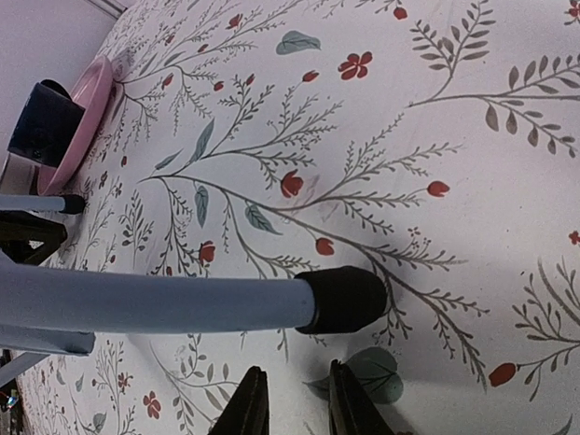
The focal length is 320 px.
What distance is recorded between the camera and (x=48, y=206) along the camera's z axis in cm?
22.7

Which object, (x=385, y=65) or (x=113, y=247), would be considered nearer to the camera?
(x=385, y=65)

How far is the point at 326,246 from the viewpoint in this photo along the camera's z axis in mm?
113

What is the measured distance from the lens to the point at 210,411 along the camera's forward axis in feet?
0.397

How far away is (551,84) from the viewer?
0.078 metres

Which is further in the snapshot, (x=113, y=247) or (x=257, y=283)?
(x=113, y=247)

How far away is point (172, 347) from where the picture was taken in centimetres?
14.4

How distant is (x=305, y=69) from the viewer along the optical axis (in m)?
0.144

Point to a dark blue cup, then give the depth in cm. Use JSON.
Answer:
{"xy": [46, 119], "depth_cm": 26.8}

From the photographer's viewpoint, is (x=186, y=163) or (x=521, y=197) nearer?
(x=521, y=197)

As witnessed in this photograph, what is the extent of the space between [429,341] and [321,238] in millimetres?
52

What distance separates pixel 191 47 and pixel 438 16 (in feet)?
0.639

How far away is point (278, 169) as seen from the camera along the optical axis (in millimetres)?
135

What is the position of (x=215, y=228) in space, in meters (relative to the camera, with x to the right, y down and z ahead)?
(-0.035, 0.005, 0.148)

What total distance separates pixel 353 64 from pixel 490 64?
0.059 meters

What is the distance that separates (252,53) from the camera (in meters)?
0.174

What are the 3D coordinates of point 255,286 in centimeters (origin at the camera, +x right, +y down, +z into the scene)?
(-0.8, 1.6, 7.3)

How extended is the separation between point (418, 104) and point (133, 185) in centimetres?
19.2
